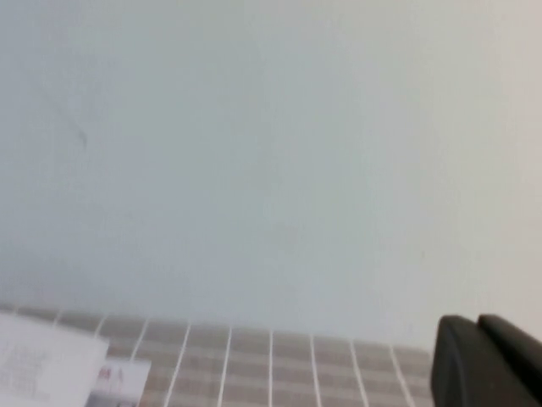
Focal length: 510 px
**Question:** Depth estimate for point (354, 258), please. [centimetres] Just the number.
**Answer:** 55.4

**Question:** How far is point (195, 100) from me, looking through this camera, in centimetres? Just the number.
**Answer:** 48.7

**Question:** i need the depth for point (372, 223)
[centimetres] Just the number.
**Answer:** 53.8

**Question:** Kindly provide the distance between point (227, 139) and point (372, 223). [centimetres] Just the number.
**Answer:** 17.4

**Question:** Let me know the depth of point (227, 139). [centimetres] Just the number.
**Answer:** 50.2

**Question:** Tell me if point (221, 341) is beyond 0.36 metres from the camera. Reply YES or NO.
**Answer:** YES

